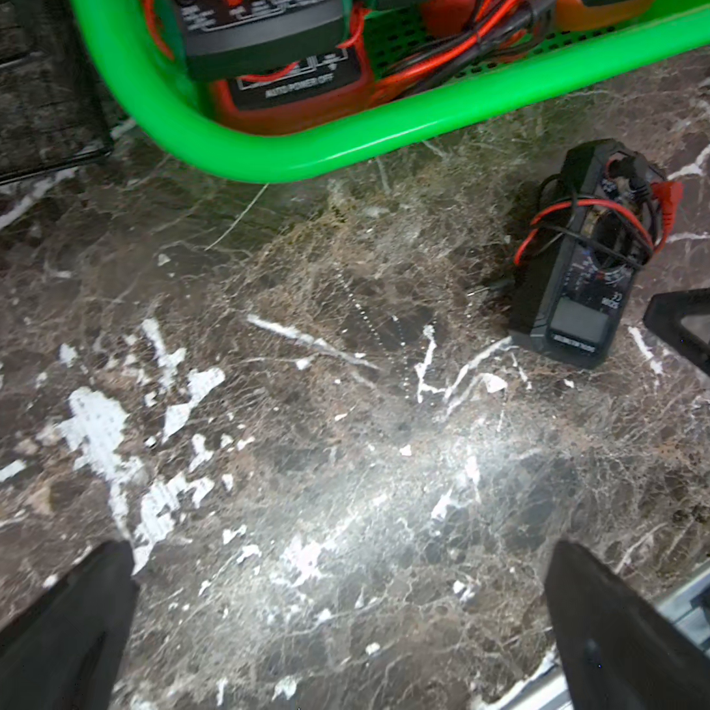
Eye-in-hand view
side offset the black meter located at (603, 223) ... Right by 0.15 m.
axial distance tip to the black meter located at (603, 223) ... 0.18 m.
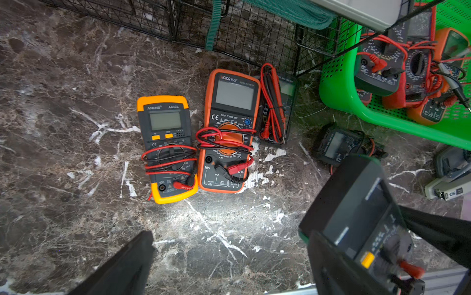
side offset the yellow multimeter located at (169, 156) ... Left by 0.08 m.
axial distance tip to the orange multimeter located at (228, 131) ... 0.16 m.
